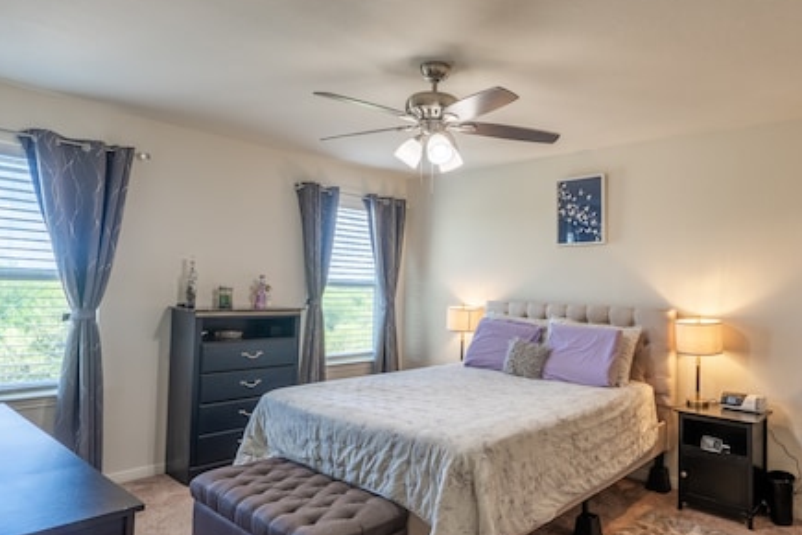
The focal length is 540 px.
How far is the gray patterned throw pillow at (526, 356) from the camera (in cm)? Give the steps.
Edges: (505, 355), (546, 363)
True size ≈ 30.2 cm
Apparent size = √((546 - 505)² + (363 - 355)²) = 42 px
Depth = focal length × true size / apparent size = 540 × 30.2 / 42 = 388.3 cm
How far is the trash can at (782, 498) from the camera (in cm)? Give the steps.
Edges: (781, 470), (779, 525)
True size ≈ 34.0 cm
Apparent size = √((781 - 779)² + (525 - 470)²) = 55 px
Depth = focal length × true size / apparent size = 540 × 34.0 / 55 = 333.8 cm
